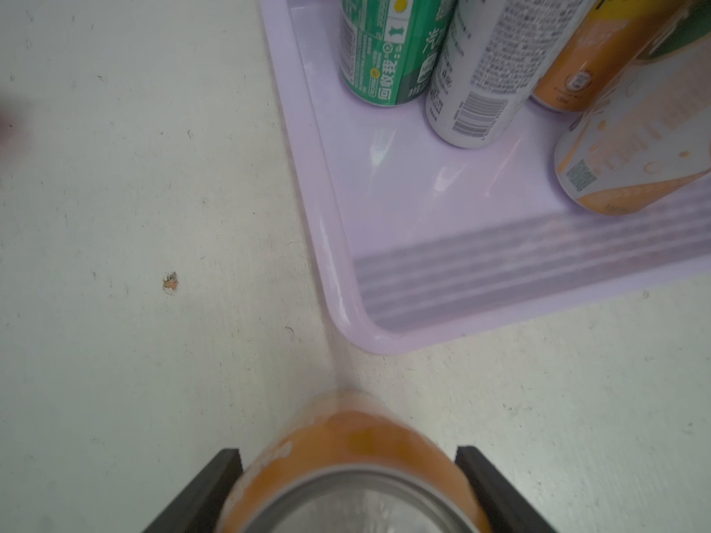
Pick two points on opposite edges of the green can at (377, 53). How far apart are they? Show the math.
True size: about 5.8 cm
Opposite edges: (340, 53), (438, 53)
Size in pixels = 438 - 340 = 98 px
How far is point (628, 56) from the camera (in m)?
0.17
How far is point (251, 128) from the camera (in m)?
0.20
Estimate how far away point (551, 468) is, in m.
0.16
